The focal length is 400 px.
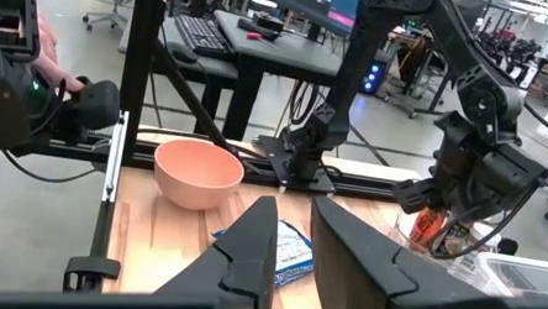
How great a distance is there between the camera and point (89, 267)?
1.589 ft

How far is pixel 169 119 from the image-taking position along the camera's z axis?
259.9cm

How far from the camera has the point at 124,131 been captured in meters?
0.657

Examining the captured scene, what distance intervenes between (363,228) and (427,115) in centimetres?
547.8

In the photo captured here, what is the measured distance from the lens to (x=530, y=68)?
5269 mm

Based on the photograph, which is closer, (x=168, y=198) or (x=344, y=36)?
(x=168, y=198)

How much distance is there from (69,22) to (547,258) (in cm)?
463.6

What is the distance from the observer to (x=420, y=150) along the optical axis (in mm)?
4000

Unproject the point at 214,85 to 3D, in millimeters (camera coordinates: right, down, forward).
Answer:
(-184, -209, 1214)

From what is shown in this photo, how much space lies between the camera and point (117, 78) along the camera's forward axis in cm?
312.9

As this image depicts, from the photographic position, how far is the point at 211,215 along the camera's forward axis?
0.670 metres

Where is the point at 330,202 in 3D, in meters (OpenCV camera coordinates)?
(0.014, 0.012, 0.103)

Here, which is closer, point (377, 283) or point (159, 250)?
point (377, 283)

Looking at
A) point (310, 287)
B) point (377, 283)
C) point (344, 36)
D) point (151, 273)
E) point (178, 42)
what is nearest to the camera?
point (377, 283)

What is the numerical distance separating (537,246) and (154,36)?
10.523 feet

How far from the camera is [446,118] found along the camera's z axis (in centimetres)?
59.8

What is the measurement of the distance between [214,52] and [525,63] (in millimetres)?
5277

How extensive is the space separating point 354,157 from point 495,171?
9.425 ft

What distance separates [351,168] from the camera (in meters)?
0.981

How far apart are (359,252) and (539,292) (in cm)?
62.8

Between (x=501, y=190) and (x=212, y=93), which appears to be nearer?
(x=501, y=190)

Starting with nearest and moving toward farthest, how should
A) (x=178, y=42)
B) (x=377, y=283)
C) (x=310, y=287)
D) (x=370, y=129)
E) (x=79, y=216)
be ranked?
(x=377, y=283)
(x=310, y=287)
(x=178, y=42)
(x=79, y=216)
(x=370, y=129)

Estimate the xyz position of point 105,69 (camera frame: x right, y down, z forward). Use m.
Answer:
(-1.398, -0.700, 3.240)
